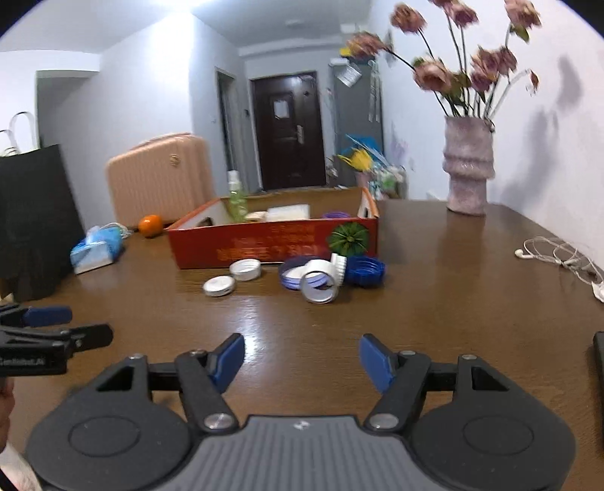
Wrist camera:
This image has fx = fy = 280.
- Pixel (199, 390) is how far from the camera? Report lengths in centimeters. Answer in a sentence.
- Measured from the camera, pixel (199, 390) is 6.7 centimeters away.
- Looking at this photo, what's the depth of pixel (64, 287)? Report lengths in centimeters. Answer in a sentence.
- Relative to the camera, pixel (64, 287) sits at a depth of 43.1 centimeters.
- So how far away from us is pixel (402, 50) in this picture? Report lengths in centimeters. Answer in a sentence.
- Relative to the camera, pixel (402, 50) sits at a depth of 143.1 centimeters.
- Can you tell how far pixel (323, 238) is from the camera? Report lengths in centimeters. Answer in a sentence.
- Pixel (323, 238) is at a depth of 38.9 centimeters.
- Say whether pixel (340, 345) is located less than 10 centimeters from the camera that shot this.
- nope
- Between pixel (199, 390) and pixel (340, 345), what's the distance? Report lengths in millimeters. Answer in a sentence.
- The actual distance between pixel (199, 390) and pixel (340, 345) is close to 204 millimeters.
